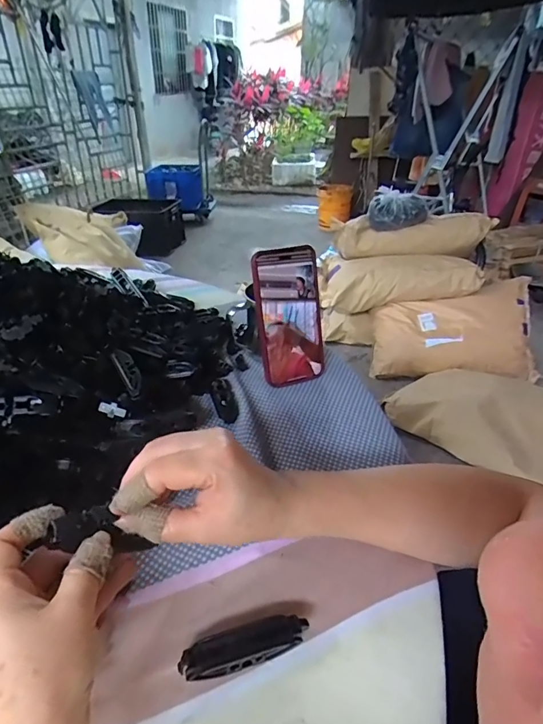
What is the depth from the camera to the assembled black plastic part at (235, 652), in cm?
28.5
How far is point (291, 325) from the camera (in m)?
0.513
